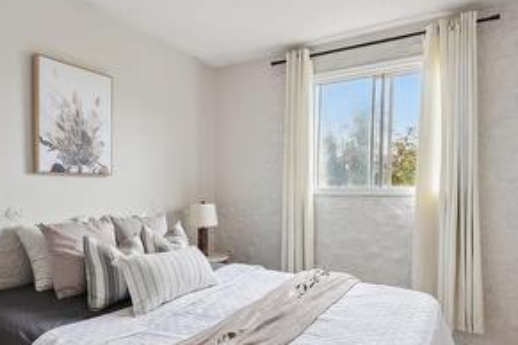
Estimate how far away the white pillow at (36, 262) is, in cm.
219.9
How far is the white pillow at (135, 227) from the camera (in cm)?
258.0
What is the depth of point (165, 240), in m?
2.465
